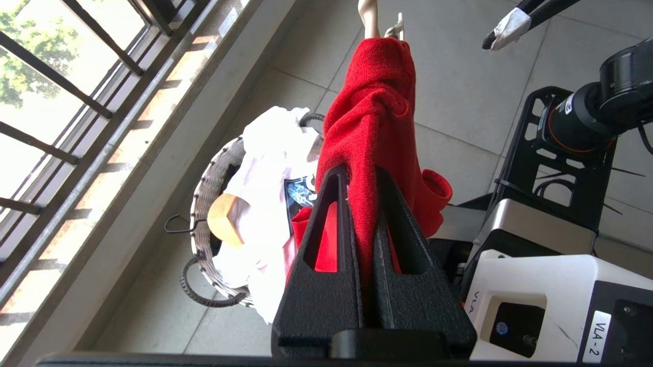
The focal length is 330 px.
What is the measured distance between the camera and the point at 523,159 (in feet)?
1.780

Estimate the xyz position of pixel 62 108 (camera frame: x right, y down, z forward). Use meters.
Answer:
(-0.599, -0.181, 0.741)

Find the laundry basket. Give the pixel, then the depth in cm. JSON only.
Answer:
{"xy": [204, 193], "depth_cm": 73.2}

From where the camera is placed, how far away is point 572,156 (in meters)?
0.530

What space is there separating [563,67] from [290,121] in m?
1.013

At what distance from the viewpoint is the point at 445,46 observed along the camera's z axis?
1.181 metres

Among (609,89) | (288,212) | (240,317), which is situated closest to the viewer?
(609,89)

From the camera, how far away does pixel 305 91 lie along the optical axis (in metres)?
1.186

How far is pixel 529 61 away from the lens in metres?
1.136

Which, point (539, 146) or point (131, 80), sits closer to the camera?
point (539, 146)

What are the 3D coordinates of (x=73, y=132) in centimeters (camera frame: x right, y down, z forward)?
(-60.9, -13.6, 78.7)

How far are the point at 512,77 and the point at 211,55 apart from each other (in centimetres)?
97.9

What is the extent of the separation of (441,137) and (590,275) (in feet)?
2.820

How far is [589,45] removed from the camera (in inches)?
44.65

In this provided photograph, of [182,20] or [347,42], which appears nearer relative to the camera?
[182,20]

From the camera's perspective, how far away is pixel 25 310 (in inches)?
28.77

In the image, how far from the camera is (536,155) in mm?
545

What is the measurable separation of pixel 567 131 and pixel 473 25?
0.871 m
